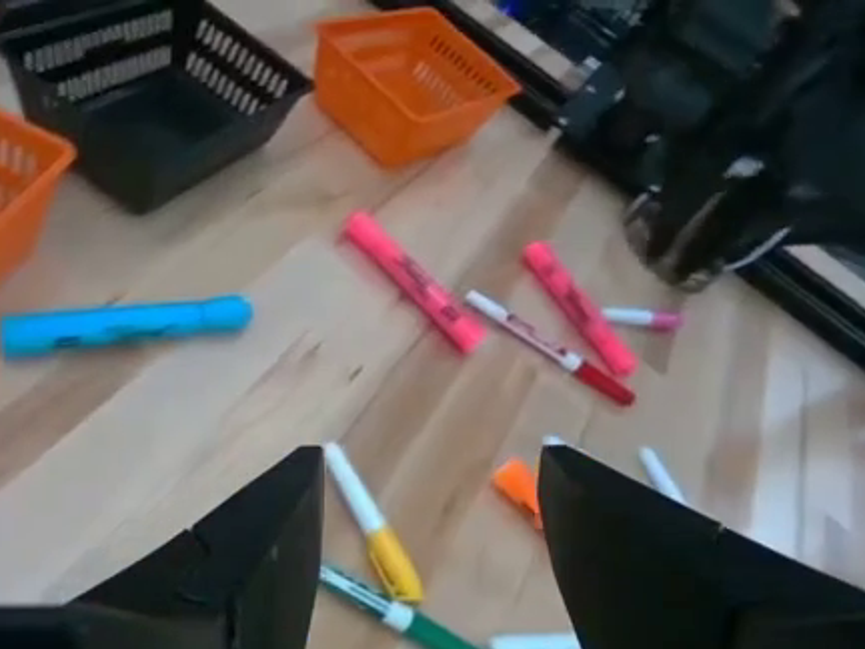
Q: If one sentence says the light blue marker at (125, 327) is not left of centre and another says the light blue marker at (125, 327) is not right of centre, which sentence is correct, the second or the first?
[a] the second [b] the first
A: a
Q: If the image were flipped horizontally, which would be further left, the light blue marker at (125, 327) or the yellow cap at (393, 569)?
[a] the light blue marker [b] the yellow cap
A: b
